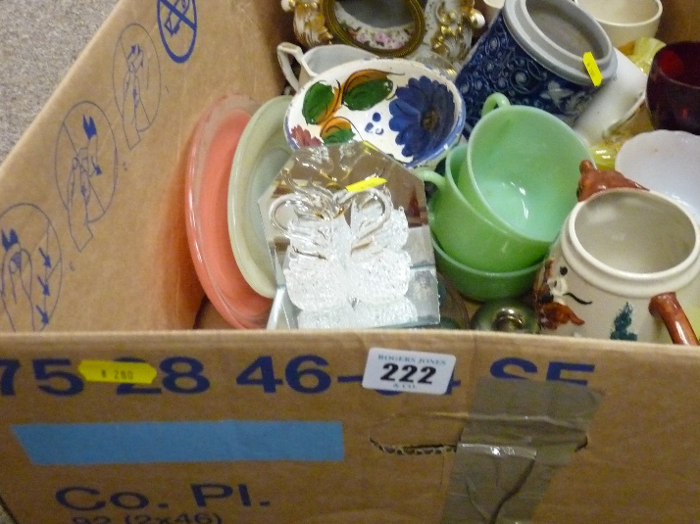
<question>Quick check: the green jadeite cup near column 522, row 168 wider than 47 mm? (yes/no)</question>
<answer>yes</answer>
<question>camera to the glassware piece near column 349, row 241 distance pls
In millimeters, please. Digits only.</question>
<answer>589</answer>
<question>In the real world, how wide is the glassware piece near column 349, row 241? In millimeters, please. Digits only.</question>
<answer>91</answer>
<question>Which lies at a shorter distance from the camera: the cream ceramic mug near column 625, row 272 or the green jadeite cup near column 522, row 168?</question>
<answer>cream ceramic mug</answer>
